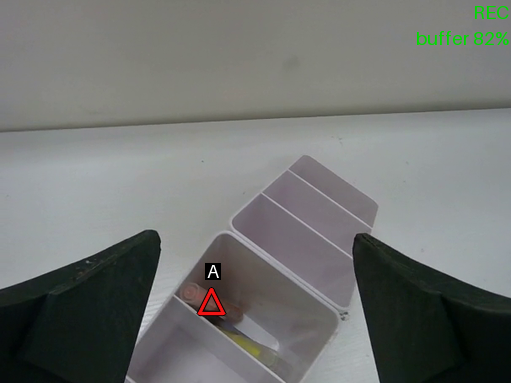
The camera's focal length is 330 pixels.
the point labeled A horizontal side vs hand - Left
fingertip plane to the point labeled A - 0.009 m
